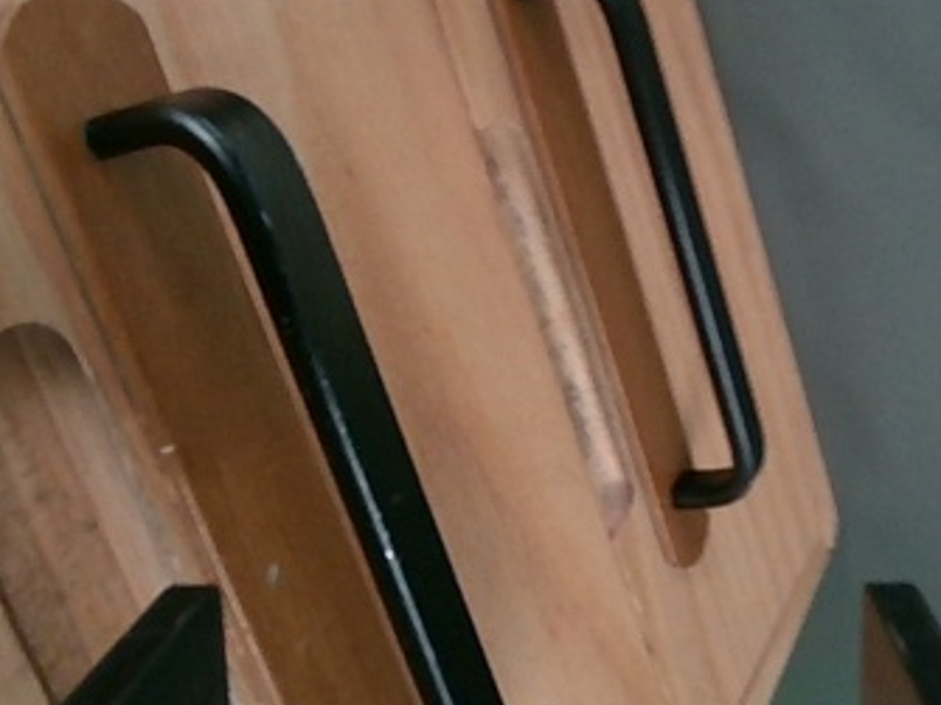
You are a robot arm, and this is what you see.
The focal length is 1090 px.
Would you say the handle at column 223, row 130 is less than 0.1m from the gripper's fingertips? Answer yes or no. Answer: yes
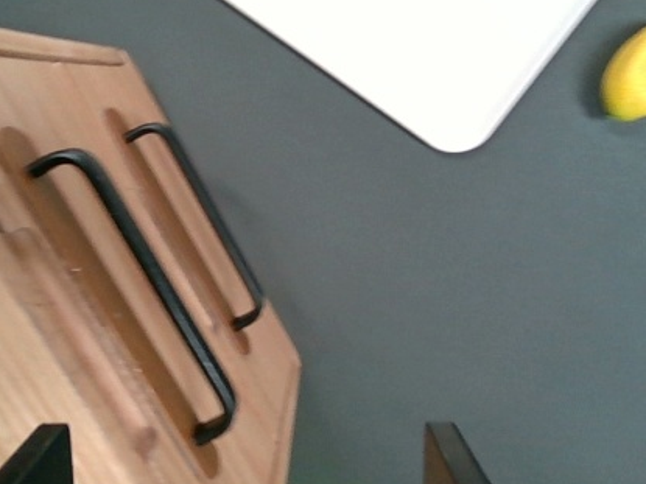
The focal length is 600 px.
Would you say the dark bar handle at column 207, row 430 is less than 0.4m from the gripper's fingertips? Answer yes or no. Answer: yes
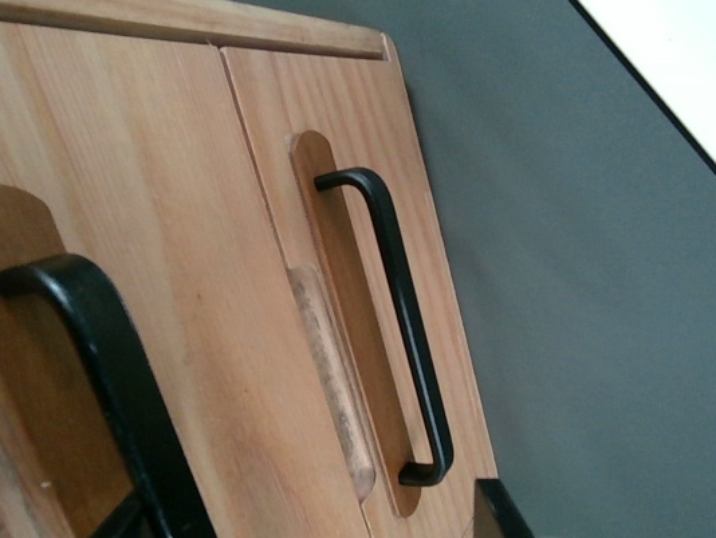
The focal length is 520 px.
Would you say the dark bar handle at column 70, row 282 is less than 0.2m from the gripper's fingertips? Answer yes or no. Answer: yes
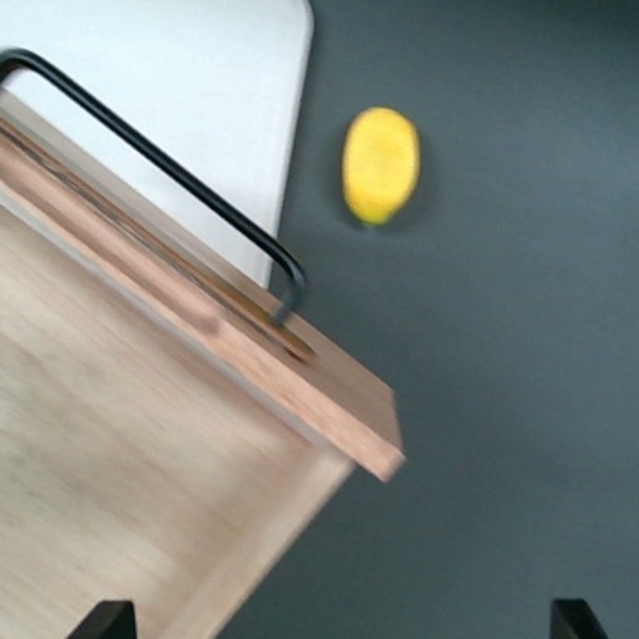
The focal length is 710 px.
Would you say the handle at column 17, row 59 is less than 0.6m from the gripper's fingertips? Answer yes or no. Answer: yes
